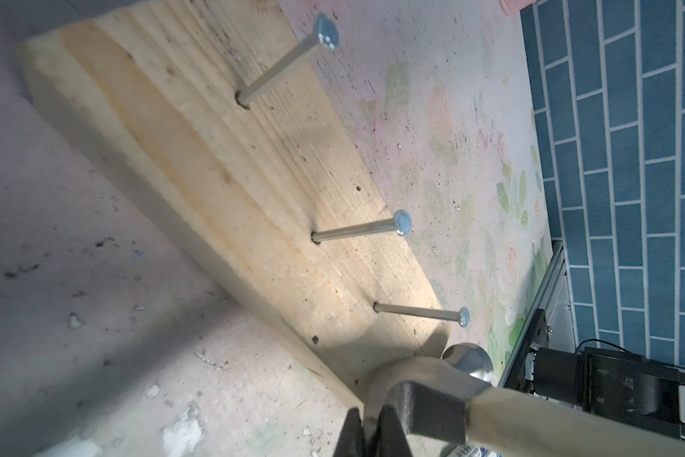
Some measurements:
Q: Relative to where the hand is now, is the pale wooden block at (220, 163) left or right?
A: left
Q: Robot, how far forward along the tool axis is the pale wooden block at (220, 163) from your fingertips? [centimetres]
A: 3.3
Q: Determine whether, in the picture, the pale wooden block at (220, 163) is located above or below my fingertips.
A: above
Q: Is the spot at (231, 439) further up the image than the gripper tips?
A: no
